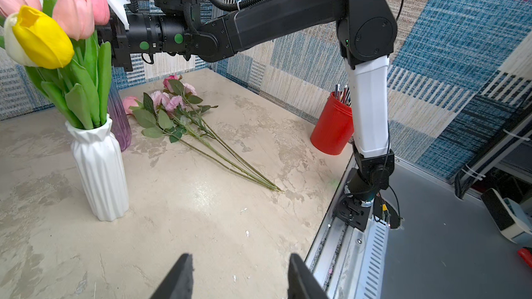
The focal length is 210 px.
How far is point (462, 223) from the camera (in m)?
0.55
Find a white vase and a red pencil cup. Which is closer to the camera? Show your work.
White vase: pixel (95, 146), depth ~ 28.7 cm
Red pencil cup: pixel (332, 132), depth ~ 62.7 cm
Compare the depths: 28.7 < 62.7
Closer to the camera: white vase
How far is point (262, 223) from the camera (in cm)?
43.4
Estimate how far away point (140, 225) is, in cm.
38.1
